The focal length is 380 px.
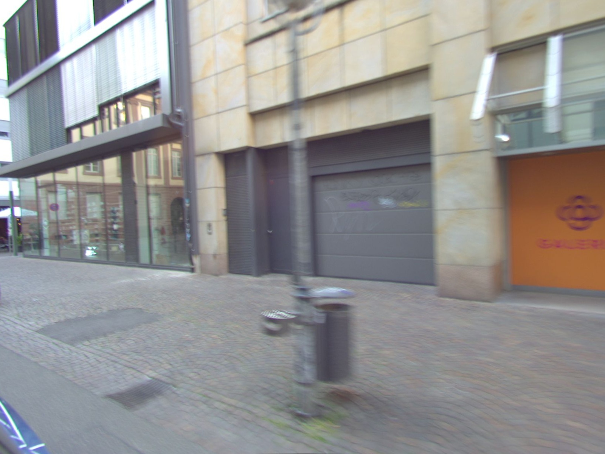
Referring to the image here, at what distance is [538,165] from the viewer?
630 centimetres

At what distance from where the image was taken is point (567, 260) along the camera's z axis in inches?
242

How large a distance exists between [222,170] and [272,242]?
228cm

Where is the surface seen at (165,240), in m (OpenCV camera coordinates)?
(-4.41, 0.42, 12.16)

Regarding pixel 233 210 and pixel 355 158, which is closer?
pixel 355 158

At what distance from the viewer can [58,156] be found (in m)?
13.6

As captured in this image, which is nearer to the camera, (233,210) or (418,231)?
(418,231)

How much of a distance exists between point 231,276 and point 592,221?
7.61 metres

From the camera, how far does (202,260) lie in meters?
10.0

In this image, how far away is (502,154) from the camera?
6.12 m

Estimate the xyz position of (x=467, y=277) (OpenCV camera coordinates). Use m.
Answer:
(2.66, 0.79, 6.05)

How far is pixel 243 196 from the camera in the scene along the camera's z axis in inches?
374

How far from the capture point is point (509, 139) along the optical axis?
5.93 meters

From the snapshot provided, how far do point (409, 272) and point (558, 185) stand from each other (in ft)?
9.47

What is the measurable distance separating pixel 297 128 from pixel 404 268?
17.3 feet

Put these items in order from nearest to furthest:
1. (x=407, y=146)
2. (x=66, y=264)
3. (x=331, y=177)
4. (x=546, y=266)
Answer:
(x=546, y=266) < (x=407, y=146) < (x=331, y=177) < (x=66, y=264)

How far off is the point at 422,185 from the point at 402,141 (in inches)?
36.6

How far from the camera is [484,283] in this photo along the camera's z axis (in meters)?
5.93

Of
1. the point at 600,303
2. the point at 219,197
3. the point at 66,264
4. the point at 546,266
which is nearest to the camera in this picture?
the point at 600,303

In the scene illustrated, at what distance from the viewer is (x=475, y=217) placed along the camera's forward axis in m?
5.96

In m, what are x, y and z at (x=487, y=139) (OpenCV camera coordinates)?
(2.85, -1.30, 5.79)

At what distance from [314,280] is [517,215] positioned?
13.7 ft

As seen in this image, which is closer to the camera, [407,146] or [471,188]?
[471,188]
